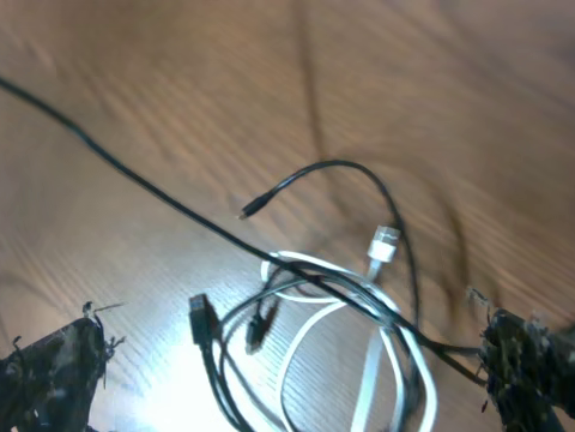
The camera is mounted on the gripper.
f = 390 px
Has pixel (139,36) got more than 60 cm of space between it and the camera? No.
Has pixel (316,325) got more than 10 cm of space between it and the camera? Yes.
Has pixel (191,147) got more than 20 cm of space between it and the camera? Yes.
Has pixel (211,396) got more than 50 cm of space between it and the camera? No.
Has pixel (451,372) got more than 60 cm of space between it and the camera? No.
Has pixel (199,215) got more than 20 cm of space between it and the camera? Yes.
